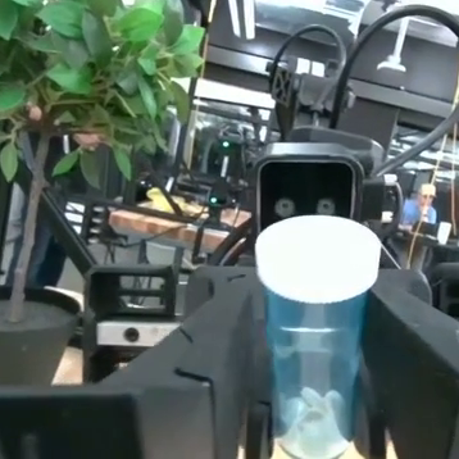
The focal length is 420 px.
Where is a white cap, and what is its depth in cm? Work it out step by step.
Location: (316, 249)
Edges: (257, 259), (378, 259)
Apparent span = 378 - 257 = 121 px
Actual span ≈ 2.6 cm
Distance = focal length * actual span / apparent span = 420 * 2.6 / 121 = 9.0 cm
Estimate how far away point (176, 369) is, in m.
0.06
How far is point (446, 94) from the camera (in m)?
4.37
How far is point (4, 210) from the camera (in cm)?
52.1
